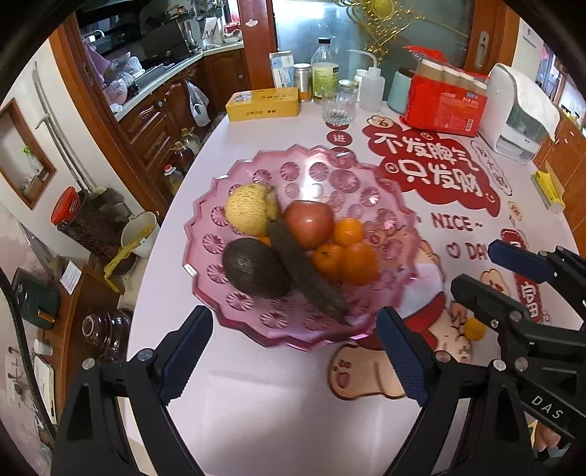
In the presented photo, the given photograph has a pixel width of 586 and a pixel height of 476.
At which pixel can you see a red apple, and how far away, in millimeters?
(309, 223), 259 millimeters

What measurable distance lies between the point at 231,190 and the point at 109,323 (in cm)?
93.9

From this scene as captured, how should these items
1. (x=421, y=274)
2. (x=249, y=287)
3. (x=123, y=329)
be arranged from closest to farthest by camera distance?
(x=249, y=287), (x=421, y=274), (x=123, y=329)

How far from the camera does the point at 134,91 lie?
2.669ft

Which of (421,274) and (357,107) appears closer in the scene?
(421,274)

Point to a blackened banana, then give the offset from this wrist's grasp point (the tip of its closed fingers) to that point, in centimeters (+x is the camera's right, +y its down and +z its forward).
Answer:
(304, 271), offset (1.3, -1.0, 10.8)

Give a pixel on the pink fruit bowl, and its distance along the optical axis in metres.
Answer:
(293,329), 0.203 metres

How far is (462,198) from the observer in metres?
0.345

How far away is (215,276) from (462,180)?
0.506m

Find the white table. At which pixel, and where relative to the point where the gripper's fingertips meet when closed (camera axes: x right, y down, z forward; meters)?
[256, 402], offset (-0.041, 0.143, 0.083)

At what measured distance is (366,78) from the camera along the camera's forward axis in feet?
1.425

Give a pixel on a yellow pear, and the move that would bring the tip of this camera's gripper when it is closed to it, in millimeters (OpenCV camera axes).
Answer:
(248, 208), offset (-47, -79, 114)

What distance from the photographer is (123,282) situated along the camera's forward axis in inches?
43.53

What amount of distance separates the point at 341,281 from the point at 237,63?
209.3cm

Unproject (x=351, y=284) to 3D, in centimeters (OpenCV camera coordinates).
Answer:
(6.4, 3.8, 23.4)

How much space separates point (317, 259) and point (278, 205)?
80mm

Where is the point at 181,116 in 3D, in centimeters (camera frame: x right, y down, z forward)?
(-81.3, -97.4, 131.6)

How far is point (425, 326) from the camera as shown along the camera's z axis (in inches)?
9.53

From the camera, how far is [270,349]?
0.805ft

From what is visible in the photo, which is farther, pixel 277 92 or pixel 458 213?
pixel 277 92

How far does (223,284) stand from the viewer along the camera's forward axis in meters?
0.240

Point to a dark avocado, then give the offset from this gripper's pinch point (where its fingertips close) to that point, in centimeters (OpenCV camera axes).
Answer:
(252,267), offset (-3.8, -1.6, 8.8)

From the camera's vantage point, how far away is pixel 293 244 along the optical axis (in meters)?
0.245
